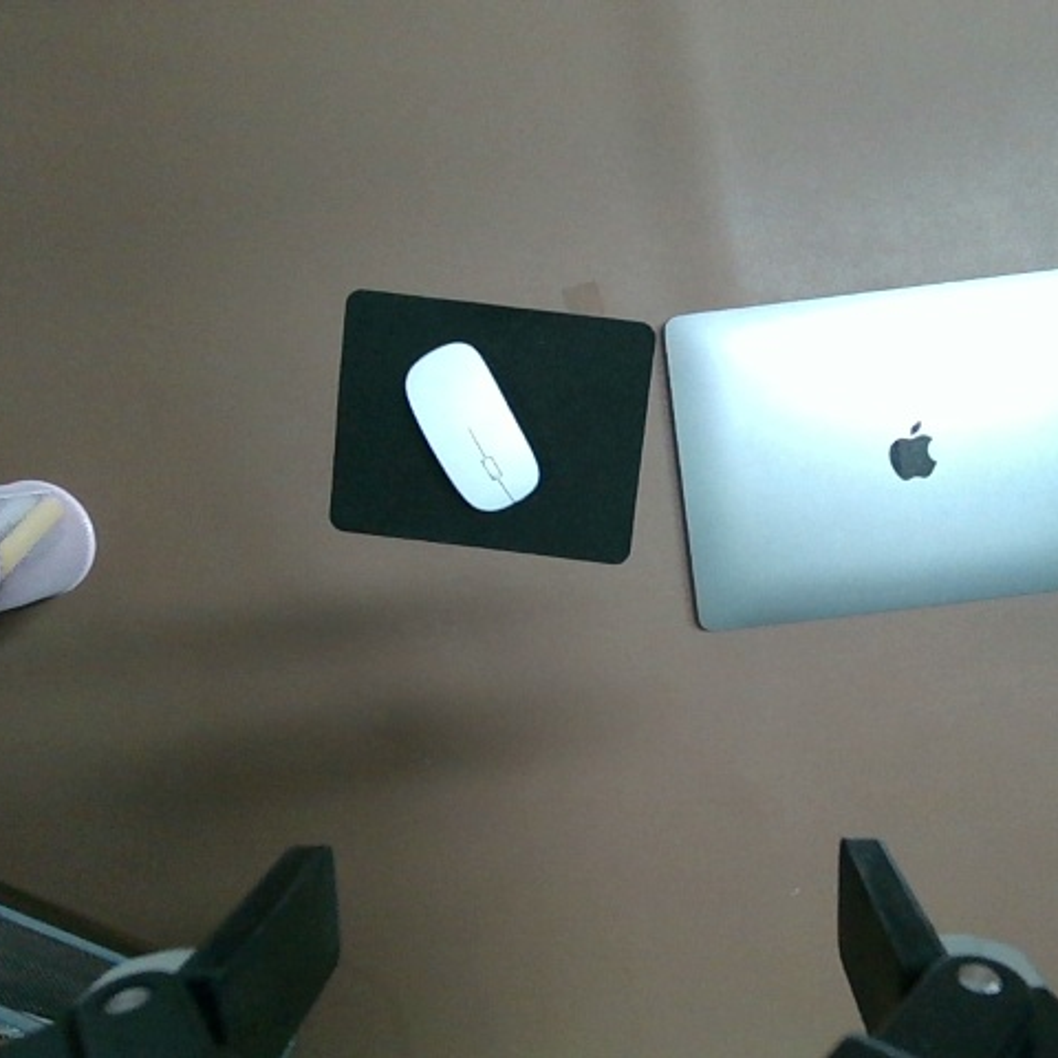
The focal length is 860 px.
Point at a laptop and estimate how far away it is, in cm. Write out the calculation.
Location: (920, 446)
Edge pixels: (894, 291), (932, 602)
Span in pixels = √((932 - 894)² + (602 - 291)²) = 313 px
Actual span ≈ 20.7 cm
Depth = focal length · actual span / span in pixels = 860 · 20.7 / 313 = 56.9 cm
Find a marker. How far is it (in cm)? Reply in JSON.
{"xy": [34, 527], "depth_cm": 54.1}
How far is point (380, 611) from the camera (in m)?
0.59
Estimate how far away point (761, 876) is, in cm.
61.1
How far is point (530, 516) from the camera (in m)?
0.58
